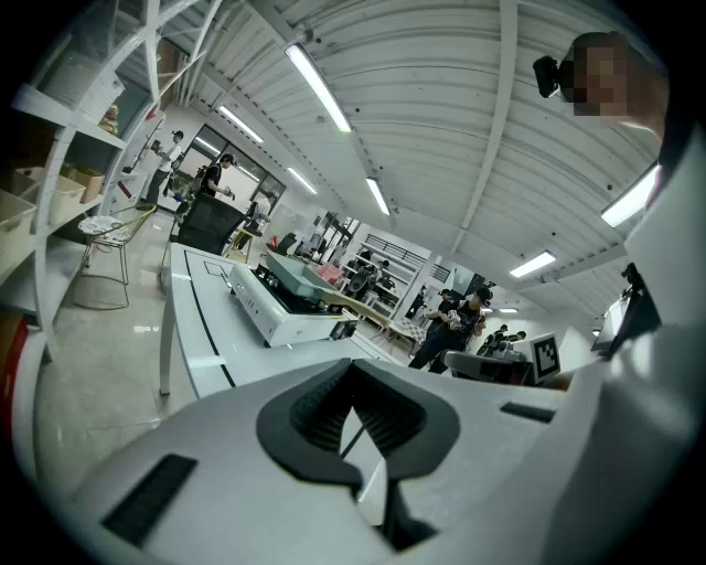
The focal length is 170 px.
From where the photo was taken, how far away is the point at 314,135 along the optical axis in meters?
2.499

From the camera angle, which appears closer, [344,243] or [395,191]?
[395,191]

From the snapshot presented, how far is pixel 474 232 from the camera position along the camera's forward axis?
2.761m

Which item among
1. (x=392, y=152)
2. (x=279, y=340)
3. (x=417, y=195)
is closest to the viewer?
(x=279, y=340)

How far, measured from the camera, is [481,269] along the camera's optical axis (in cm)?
336.3

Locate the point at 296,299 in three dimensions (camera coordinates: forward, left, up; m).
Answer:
(0.391, 0.138, -0.048)

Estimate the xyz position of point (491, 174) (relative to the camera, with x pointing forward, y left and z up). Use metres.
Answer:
(1.484, -1.700, 1.290)

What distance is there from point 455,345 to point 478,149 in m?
2.232

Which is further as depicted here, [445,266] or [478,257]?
[445,266]

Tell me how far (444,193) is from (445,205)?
0.330 metres

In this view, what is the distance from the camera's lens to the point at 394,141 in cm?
191.7

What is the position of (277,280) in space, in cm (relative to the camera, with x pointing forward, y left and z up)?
(40.0, 19.1, -0.3)

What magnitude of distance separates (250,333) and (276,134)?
427.5cm

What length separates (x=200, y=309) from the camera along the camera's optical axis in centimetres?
26.8

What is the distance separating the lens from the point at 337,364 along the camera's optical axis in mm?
96

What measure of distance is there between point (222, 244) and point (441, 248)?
4.190 metres

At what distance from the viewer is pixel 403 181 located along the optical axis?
272.1cm

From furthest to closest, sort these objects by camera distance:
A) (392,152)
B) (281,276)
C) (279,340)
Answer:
1. (392,152)
2. (281,276)
3. (279,340)

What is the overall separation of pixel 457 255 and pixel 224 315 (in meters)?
4.355

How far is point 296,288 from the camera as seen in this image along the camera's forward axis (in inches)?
14.60

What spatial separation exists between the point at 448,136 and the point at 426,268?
2895 mm

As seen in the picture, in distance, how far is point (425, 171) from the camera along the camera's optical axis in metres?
2.177
